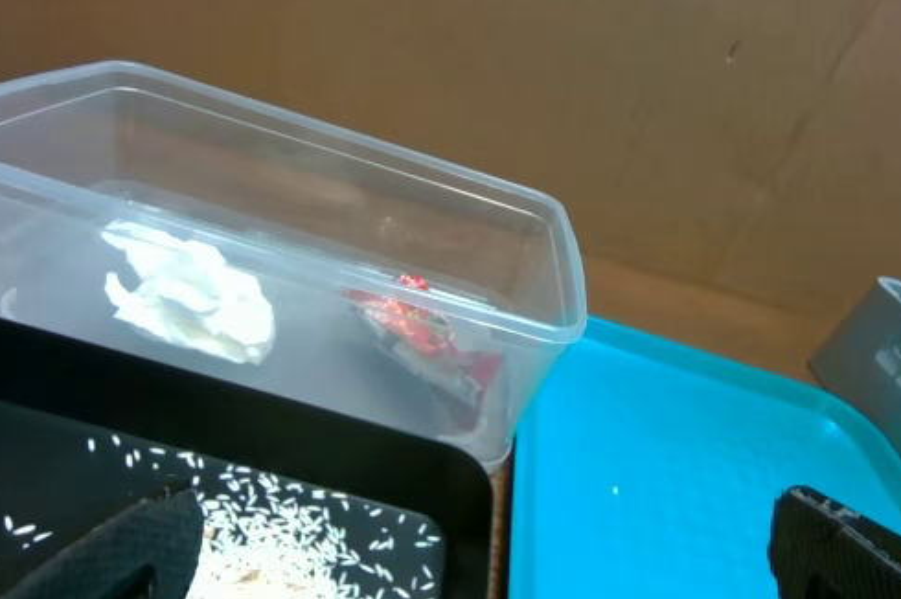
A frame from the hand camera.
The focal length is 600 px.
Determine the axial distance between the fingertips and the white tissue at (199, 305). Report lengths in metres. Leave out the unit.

0.175

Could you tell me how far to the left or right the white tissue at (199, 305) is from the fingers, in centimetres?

13.4 to the left

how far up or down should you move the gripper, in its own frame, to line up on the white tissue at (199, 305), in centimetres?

5.2 down

